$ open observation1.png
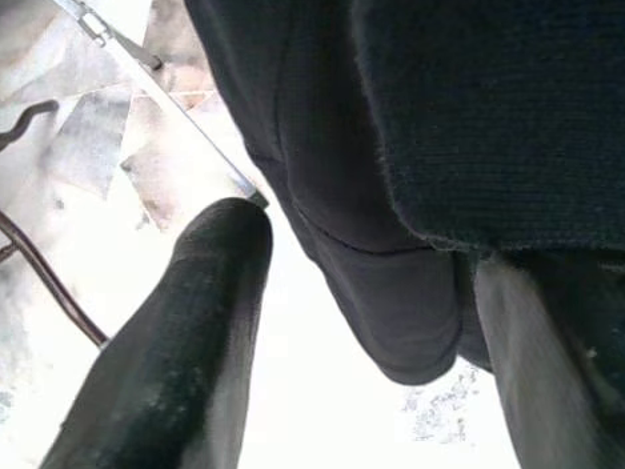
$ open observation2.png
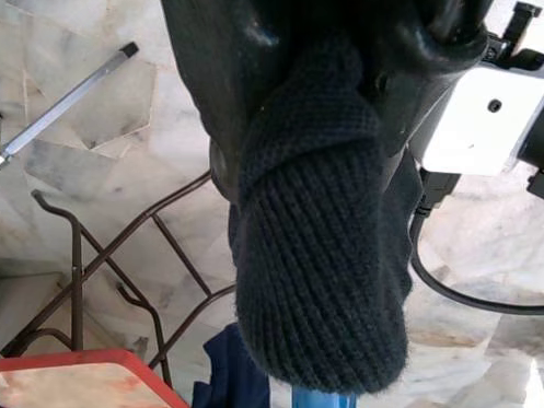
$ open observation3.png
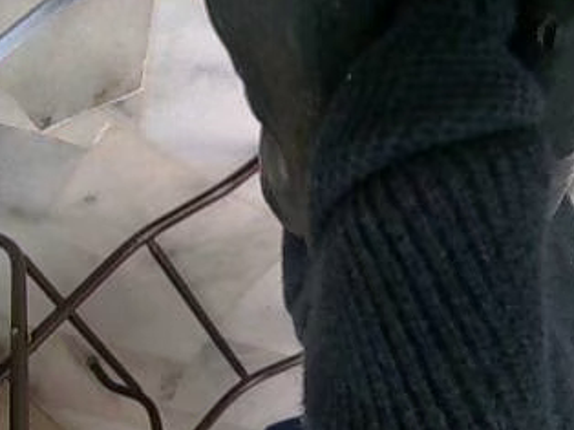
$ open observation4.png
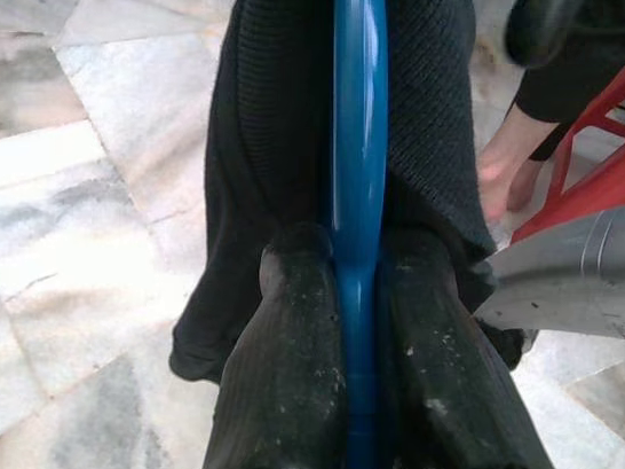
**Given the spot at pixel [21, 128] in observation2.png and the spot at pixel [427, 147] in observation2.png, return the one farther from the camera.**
The spot at pixel [21, 128] in observation2.png, it's more distant.

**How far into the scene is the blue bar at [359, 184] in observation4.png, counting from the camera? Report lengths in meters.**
0.079 meters or so.

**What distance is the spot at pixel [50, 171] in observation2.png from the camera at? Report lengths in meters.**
The spot at pixel [50, 171] in observation2.png sits about 1.171 meters away.

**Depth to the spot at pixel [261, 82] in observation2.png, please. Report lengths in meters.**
The camera is 0.063 meters from the spot at pixel [261, 82] in observation2.png.

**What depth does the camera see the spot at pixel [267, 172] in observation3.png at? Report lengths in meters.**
0.091 meters or so.

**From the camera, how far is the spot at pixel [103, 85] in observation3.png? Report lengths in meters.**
Maybe 1.081 meters.

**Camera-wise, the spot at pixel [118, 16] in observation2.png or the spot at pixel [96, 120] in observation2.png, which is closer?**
The closer one is the spot at pixel [118, 16] in observation2.png.

